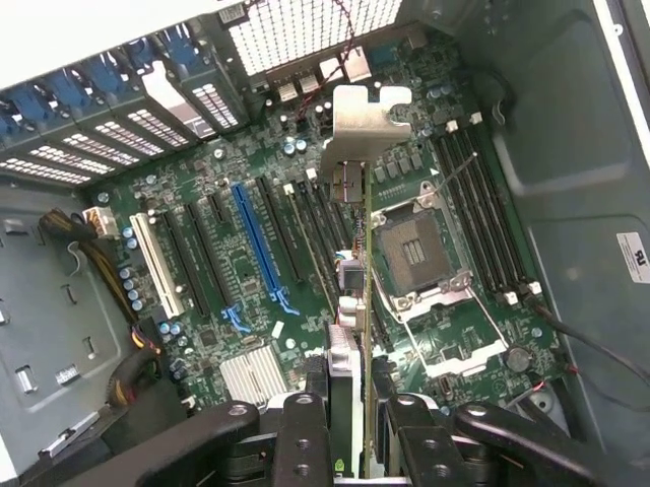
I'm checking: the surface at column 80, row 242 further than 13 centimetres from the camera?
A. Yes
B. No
A.
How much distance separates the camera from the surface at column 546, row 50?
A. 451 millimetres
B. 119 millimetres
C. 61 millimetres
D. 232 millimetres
D.
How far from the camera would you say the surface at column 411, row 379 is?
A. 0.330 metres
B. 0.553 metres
A.
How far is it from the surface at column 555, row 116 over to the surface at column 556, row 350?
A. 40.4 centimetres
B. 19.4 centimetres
B.
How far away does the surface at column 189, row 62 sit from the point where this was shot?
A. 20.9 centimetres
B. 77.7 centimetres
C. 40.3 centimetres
A.
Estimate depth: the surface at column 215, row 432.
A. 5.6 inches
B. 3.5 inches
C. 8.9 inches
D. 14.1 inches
B.
